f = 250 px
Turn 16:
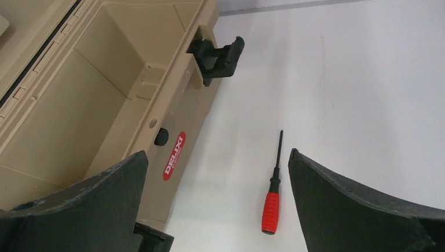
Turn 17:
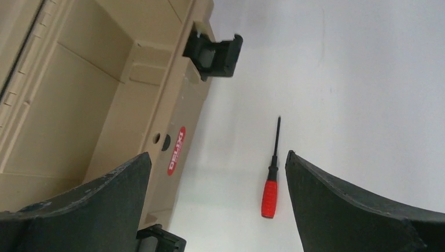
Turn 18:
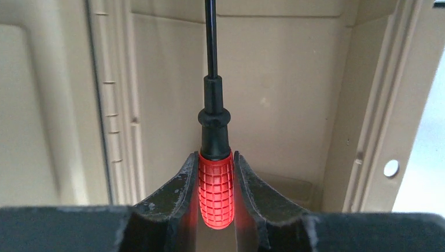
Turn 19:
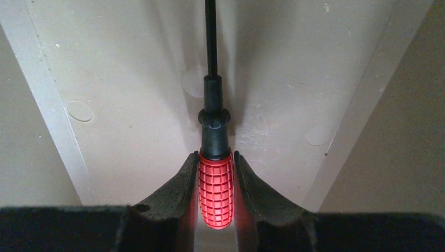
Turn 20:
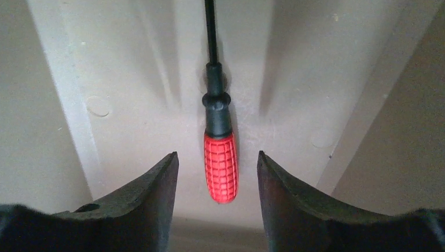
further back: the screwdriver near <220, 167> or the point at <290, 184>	screwdriver near <220, 167>
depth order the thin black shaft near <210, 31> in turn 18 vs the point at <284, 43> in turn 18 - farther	point at <284, 43> in turn 18
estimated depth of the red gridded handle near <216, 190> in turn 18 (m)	0.090
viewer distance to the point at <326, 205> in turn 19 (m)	0.185
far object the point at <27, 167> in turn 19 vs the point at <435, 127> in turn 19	point at <27, 167> in turn 19
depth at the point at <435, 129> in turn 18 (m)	0.302
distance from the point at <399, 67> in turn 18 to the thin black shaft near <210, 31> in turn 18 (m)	0.120
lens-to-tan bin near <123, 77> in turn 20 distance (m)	0.148
